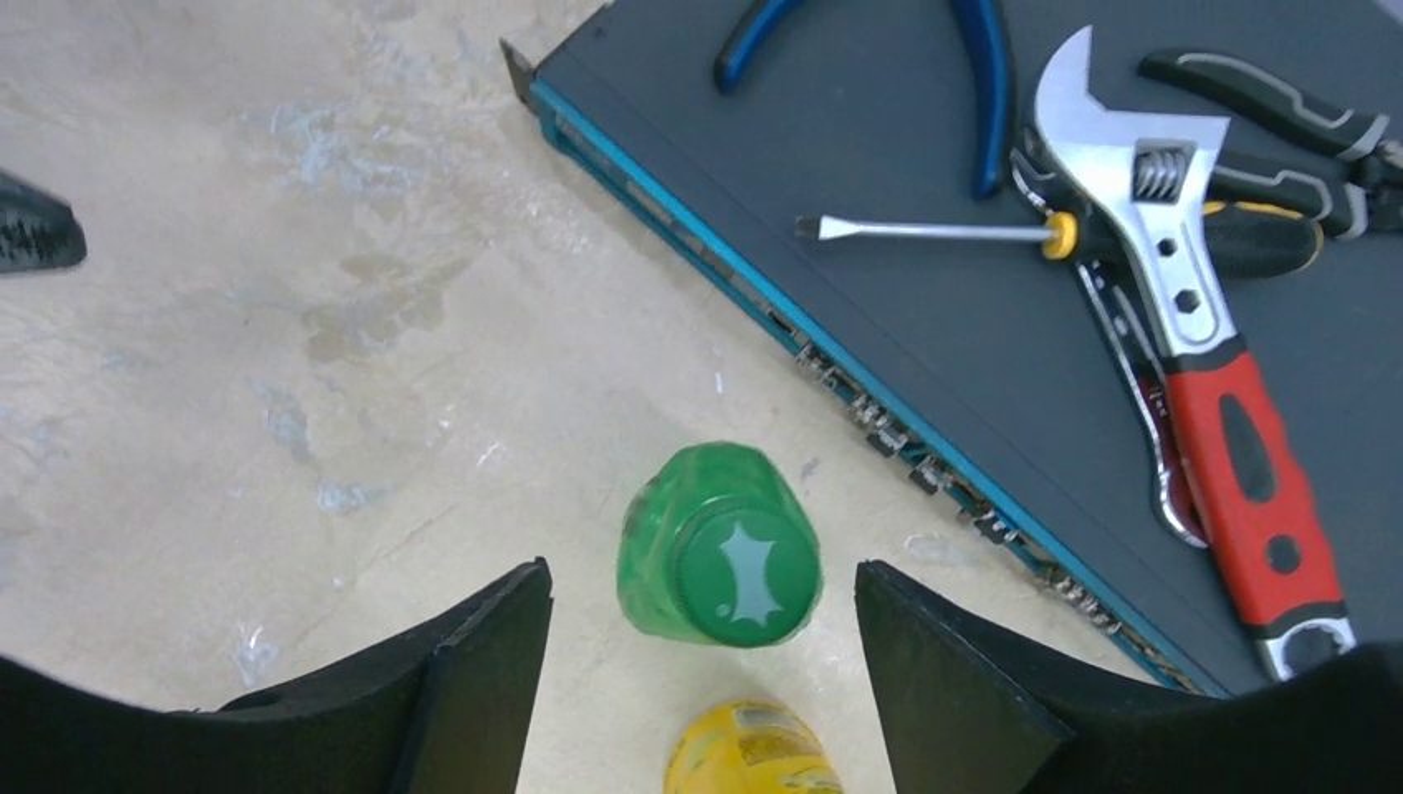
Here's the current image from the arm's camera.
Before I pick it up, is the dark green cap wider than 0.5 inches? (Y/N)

Y

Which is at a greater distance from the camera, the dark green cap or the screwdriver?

the screwdriver

